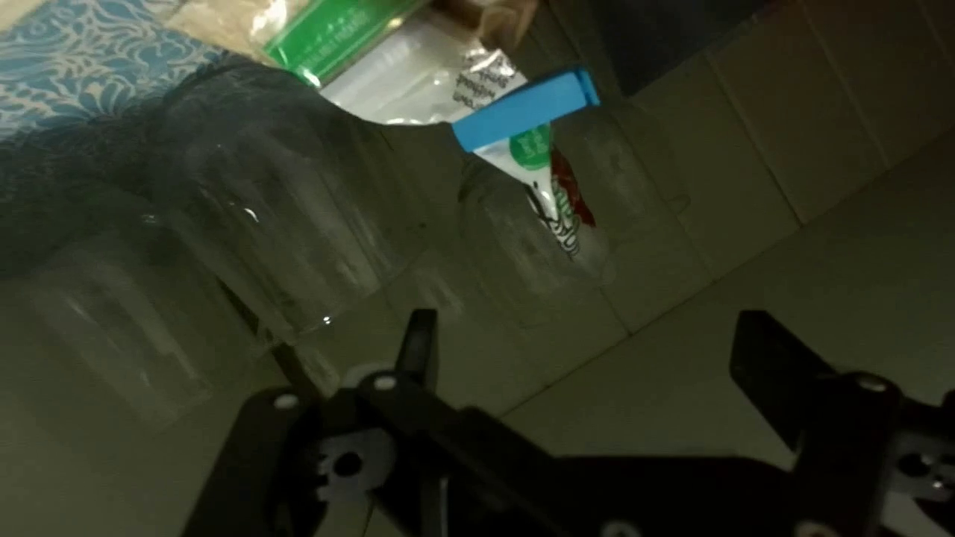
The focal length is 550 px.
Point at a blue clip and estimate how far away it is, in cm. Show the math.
Position in the image: (552, 98)
Edges: (455, 134), (592, 83)
Size in pixels = √((592 - 455)² + (134 - 83)²) = 146 px
True size ≈ 5.3 cm
Distance from the camera = focal length · true size / size in pixels = 550 · 5.3 / 146 = 20.0 cm
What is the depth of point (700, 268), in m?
0.445
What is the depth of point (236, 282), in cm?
24.0
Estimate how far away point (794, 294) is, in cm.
38.6
